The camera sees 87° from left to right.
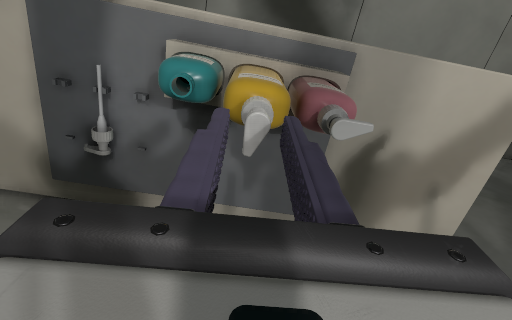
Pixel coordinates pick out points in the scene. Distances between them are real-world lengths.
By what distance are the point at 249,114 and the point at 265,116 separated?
1.3 cm

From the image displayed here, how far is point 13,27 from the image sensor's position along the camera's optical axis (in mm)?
375

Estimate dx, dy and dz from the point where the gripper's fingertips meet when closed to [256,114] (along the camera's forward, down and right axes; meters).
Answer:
(0.004, -0.010, 0.001)

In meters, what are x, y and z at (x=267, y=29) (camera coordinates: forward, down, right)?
(0.379, -0.182, 0.016)

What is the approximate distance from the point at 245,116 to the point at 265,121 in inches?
1.17

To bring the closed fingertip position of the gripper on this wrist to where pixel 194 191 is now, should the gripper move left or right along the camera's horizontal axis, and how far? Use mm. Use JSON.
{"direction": "left", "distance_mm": 23}

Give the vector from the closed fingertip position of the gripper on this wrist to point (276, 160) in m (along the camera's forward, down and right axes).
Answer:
(0.250, 0.026, 0.035)

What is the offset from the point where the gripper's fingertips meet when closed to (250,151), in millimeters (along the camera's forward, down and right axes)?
(17, 18, -4)

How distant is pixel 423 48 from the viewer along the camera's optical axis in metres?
1.135

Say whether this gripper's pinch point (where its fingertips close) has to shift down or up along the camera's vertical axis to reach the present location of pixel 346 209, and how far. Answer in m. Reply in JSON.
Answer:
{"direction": "down", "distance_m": 0.045}

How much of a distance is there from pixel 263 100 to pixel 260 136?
36 mm

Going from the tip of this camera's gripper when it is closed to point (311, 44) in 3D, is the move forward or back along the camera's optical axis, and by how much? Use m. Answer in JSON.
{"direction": "forward", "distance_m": 0.173}

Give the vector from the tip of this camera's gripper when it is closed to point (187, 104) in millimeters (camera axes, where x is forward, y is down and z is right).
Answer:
(208, -59, -104)

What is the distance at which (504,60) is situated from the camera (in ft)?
3.799

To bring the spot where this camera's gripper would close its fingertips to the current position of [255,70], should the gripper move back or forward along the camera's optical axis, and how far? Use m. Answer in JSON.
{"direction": "forward", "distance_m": 0.119}

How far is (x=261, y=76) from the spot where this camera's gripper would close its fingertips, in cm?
10.2

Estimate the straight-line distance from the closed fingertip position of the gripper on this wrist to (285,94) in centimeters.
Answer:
7.4

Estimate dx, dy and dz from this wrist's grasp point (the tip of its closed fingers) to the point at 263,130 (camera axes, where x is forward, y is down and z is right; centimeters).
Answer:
(0.9, 0.2, 0.6)

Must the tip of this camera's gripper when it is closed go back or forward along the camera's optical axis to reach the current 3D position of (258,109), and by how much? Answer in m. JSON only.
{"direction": "forward", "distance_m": 0.020}

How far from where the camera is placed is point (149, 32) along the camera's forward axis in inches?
14.64
